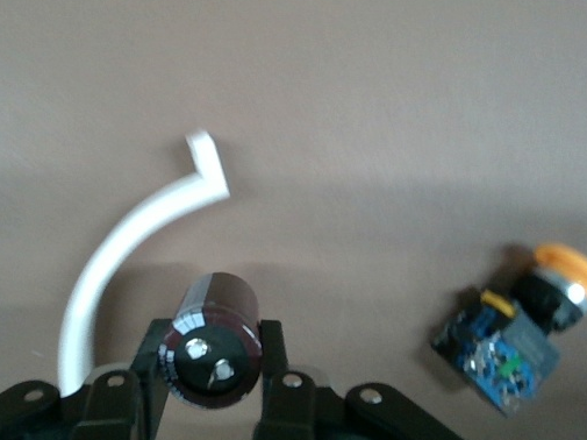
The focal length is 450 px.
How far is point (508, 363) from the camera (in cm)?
20.4
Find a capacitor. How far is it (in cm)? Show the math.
Location: (213, 336)
Endpoints: (174, 319), (261, 364)
Span in pixels = √((261 - 174)² + (364 - 319)²) = 98 px
Actual span ≈ 2.8 cm
Depth = focal length · actual span / span in pixels = 450 · 2.8 / 98 = 12.9 cm
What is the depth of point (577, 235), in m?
0.237
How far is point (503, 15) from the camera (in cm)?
22.7
